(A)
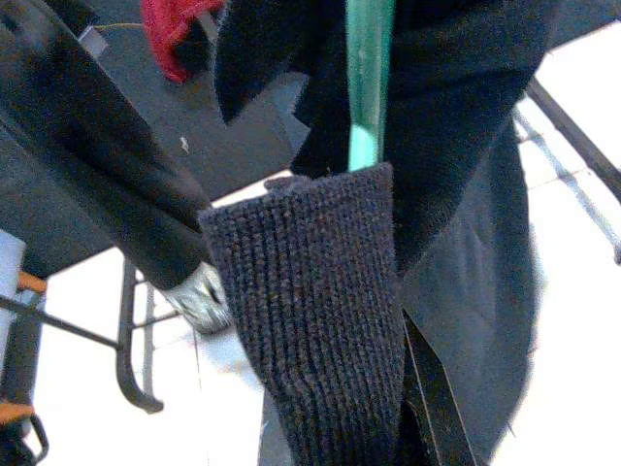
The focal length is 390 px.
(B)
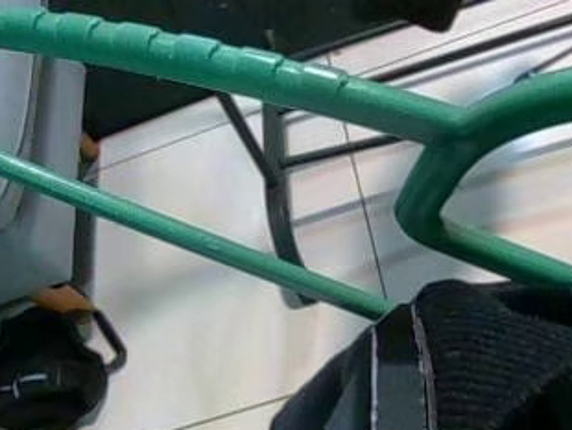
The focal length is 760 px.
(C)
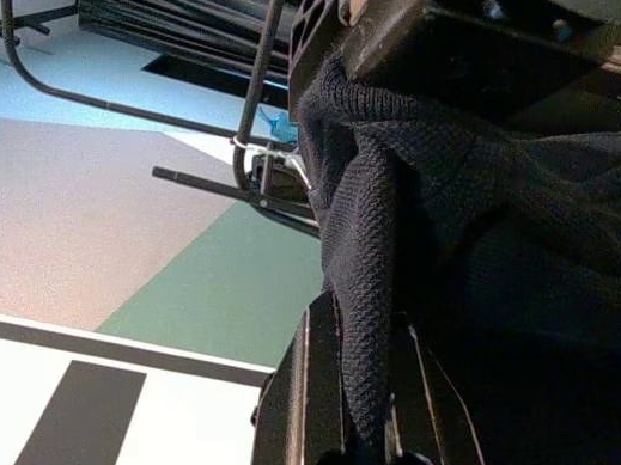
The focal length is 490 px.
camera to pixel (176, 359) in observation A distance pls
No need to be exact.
0.90 metres
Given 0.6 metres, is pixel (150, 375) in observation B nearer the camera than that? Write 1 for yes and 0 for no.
0
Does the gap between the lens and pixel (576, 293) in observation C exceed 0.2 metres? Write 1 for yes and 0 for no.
0
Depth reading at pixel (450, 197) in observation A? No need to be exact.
0.10 metres
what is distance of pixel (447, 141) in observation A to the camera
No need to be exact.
0.09 metres
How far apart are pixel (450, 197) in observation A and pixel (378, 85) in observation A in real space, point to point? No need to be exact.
0.04 metres
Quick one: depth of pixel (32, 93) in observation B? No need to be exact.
1.08 metres
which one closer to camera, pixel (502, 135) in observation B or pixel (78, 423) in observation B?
pixel (502, 135) in observation B
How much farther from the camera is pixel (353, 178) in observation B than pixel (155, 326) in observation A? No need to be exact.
0.22 metres
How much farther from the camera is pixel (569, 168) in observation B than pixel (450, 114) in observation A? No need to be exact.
0.95 metres
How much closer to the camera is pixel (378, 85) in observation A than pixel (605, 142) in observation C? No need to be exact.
0.05 metres
